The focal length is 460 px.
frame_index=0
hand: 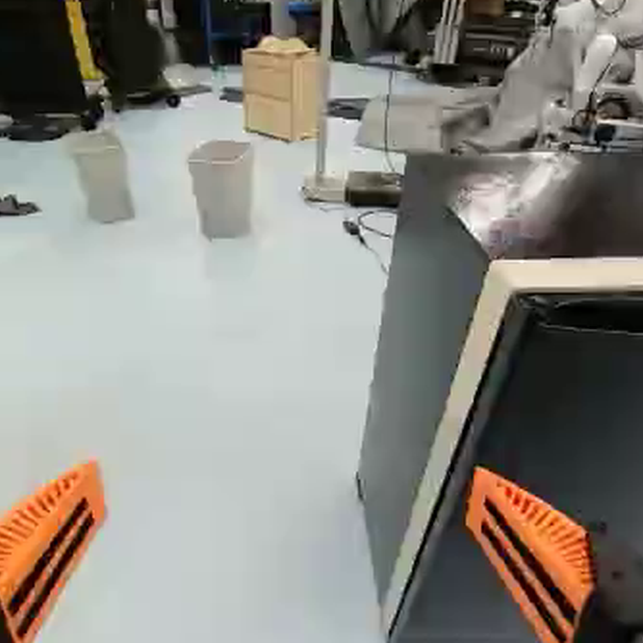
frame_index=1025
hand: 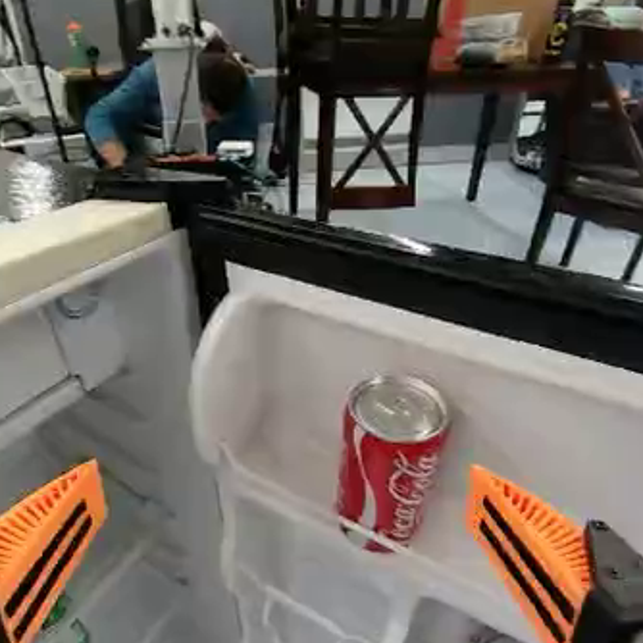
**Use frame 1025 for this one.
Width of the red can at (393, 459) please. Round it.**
The red can at (393, 459): about 5 cm.

